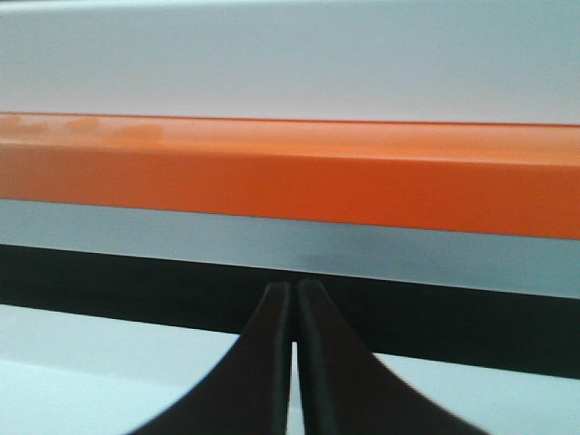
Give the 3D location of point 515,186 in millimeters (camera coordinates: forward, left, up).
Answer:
(116, -58, 4)

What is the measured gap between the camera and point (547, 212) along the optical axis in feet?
0.38

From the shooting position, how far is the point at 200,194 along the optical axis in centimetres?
13.7

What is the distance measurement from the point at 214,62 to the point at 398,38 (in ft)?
0.18

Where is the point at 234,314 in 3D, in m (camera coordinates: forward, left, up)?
(0.196, 0.025, -0.049)

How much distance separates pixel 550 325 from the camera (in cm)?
17.0

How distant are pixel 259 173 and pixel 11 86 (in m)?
0.10

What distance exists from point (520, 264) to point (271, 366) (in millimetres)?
104

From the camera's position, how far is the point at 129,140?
138mm

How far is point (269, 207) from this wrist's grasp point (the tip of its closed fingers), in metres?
0.03

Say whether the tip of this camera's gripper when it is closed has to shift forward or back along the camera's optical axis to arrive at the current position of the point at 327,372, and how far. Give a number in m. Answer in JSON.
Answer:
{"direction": "back", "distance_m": 0.045}

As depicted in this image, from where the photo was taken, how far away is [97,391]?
0.18m

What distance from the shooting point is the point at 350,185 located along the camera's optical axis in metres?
0.12

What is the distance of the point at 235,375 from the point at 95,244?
0.444 feet

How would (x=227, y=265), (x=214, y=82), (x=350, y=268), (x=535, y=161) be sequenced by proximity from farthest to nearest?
(x=227, y=265) > (x=350, y=268) > (x=214, y=82) > (x=535, y=161)

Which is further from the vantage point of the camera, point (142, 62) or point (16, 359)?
point (16, 359)

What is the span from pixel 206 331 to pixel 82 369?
0.05m

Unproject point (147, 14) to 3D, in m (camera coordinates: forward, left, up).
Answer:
(0.134, 0.043, 0.056)

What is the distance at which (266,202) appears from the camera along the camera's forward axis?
0.13m

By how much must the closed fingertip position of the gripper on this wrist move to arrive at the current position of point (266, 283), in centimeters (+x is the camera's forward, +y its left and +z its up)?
(6.9, 1.0, -0.4)

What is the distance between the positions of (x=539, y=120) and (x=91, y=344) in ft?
0.64

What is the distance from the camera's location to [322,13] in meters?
0.12

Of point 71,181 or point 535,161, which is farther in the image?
point 71,181

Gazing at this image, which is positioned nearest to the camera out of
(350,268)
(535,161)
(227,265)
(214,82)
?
(535,161)

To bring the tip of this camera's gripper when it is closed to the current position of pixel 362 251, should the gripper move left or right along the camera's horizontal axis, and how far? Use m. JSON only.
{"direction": "right", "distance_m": 0.025}

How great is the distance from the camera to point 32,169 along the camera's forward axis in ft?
0.48

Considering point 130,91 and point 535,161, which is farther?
point 130,91
